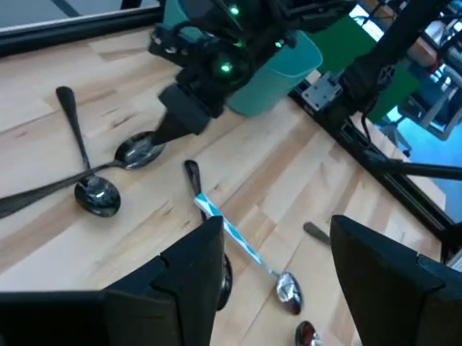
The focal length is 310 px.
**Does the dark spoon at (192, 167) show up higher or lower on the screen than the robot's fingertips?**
higher

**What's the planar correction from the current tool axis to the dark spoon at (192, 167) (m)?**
0.091 metres to the left, 0.081 metres down

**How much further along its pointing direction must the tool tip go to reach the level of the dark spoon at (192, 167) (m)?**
0.314 metres

